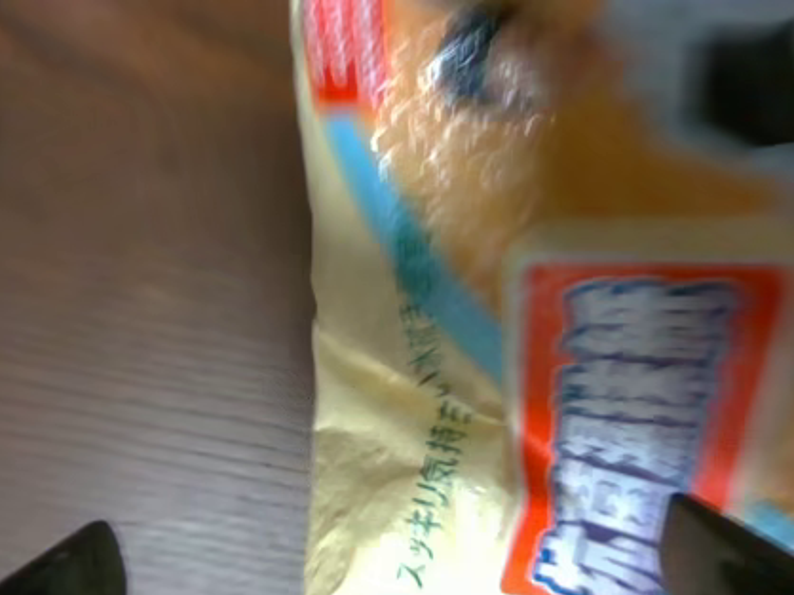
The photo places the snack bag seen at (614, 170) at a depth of 10.5 cm.
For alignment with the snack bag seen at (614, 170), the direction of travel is right.
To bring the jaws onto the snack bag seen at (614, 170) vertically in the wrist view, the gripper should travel 5.4 cm up.
